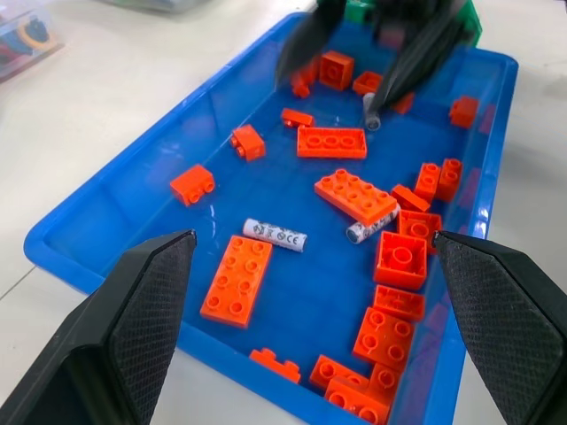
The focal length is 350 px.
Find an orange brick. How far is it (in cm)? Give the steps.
Location: (231, 297)
Edges: (217, 274), (259, 287)
Span in pixels = √((259 - 217)² + (287 - 274)²) = 44 px
Actual span ≈ 2.8 cm
Depth = focal length × actual span / span in pixels = 350 × 2.8 / 44 = 22.3 cm
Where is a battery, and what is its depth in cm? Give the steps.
Location: (290, 239)
Edges: (243, 225), (305, 244)
Span in pixels = √((305 - 243)² + (244 - 225)²) = 65 px
Actual span ≈ 4.4 cm
Depth = focal length × actual span / span in pixels = 350 × 4.4 / 65 = 23.7 cm
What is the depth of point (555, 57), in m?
0.424
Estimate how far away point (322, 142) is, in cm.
29.6
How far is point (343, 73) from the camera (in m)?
0.340
